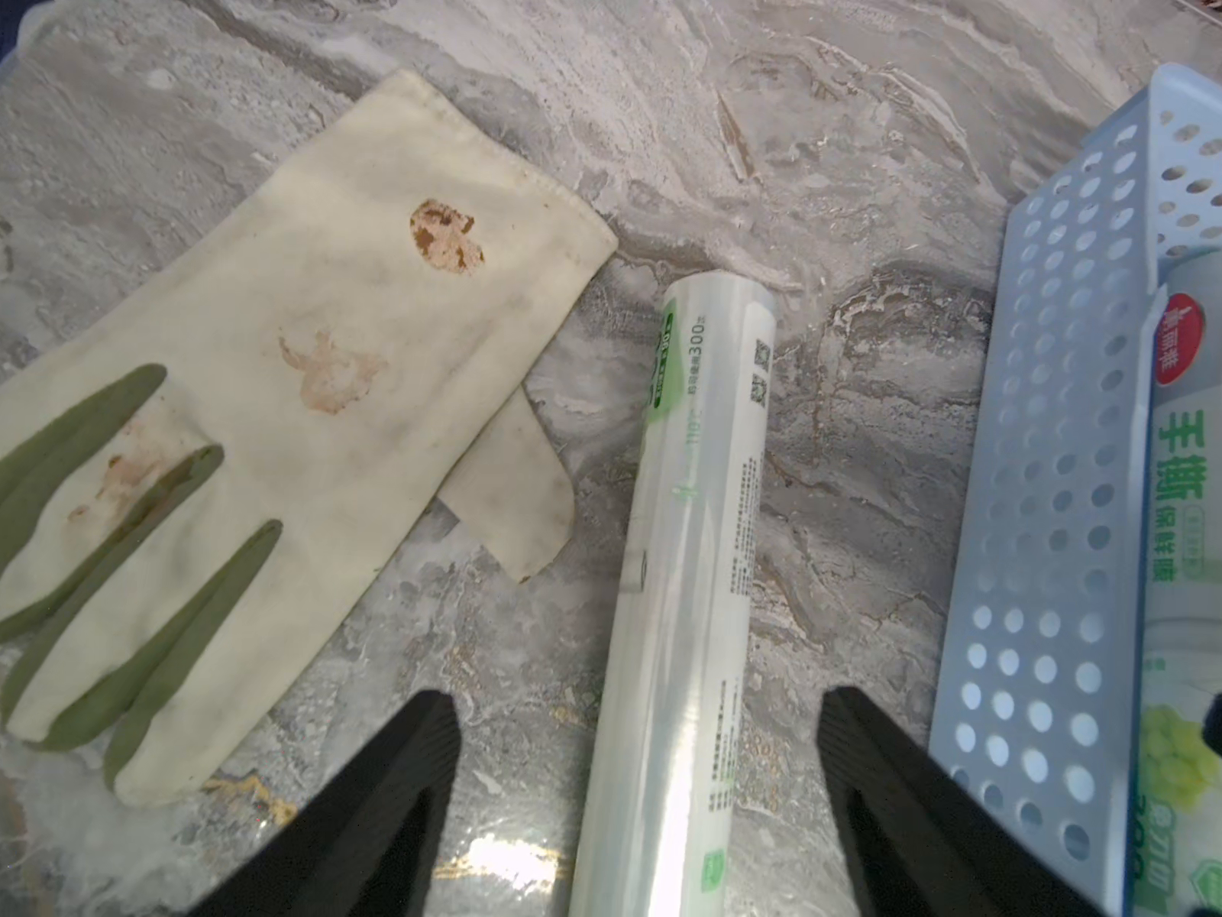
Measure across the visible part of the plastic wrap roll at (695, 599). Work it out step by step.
True size ≈ 4.4 cm
Endpoints: (620, 591), (749, 605)
Size in pixels = √((749 − 620)² + (605 − 591)²) = 130 px
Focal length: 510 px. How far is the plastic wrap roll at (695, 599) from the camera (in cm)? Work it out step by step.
Distance from the camera = focal length × true size ÷ size in pixels = 510 × 4.4 ÷ 130 = 17.3 cm
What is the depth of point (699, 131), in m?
0.268
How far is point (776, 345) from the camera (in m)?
0.247
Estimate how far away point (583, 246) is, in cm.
22.8
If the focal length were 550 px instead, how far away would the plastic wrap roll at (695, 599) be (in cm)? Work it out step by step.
Distance from the camera = focal length × true size ÷ size in pixels = 550 × 4.4 ÷ 130 = 18.6 cm
